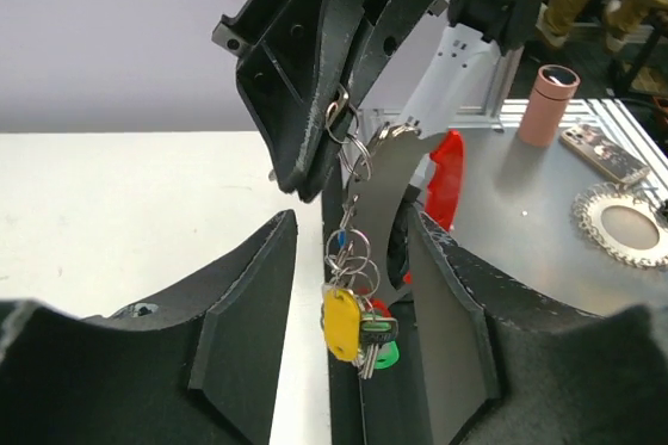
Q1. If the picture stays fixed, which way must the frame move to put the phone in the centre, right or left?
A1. right

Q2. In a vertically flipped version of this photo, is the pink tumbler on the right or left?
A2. right

